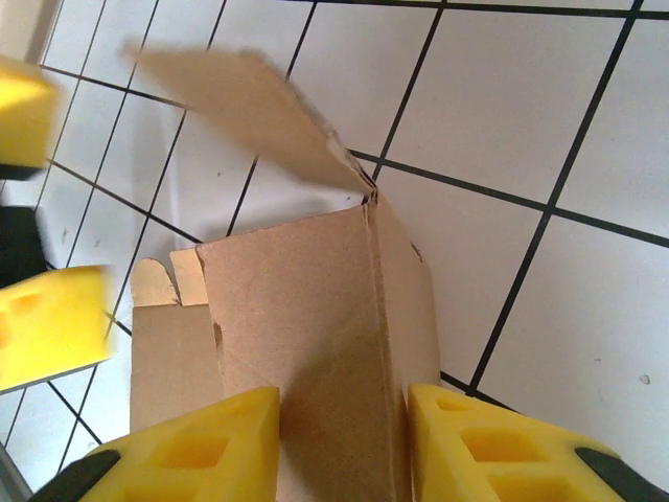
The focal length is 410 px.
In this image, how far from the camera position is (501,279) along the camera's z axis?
0.212 m

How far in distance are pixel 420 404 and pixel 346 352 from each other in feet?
0.060

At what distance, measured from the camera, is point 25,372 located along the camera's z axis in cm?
11.3

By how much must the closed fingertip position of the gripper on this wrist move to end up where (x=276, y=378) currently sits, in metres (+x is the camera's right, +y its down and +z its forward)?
(-0.015, -0.006, 0.002)

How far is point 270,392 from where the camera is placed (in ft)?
0.279

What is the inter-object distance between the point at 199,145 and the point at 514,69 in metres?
0.243

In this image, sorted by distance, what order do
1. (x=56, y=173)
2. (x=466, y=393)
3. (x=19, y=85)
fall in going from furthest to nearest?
1. (x=56, y=173)
2. (x=466, y=393)
3. (x=19, y=85)

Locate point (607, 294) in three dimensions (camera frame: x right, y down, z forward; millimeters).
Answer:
(126, 18, 188)

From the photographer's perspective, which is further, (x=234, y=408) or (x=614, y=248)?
(x=614, y=248)

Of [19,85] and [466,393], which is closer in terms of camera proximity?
[19,85]

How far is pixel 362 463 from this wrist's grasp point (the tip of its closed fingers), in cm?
1.3

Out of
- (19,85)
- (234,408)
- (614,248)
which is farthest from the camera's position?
(614,248)

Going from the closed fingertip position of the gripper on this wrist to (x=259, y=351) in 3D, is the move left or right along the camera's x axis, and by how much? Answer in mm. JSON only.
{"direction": "left", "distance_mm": 20}

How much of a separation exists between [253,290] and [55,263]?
43.4cm

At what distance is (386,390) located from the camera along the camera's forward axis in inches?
3.28

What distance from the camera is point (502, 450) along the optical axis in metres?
0.070

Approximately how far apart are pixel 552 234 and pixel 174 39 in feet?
1.194

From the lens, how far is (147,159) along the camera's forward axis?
376mm

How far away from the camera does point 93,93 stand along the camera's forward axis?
439 millimetres

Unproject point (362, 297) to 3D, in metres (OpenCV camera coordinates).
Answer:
(0.006, 0.009, 0.087)

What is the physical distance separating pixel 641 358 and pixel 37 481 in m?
0.511

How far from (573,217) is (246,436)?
0.191 metres

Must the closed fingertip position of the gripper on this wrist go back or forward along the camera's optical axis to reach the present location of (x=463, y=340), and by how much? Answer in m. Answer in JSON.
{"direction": "forward", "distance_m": 0.125}

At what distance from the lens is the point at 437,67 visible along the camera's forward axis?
0.801ft

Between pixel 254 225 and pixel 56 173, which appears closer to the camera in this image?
pixel 254 225

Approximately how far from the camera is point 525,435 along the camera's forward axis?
0.067 m

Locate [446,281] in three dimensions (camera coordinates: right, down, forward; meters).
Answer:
(0.062, 0.014, 0.226)
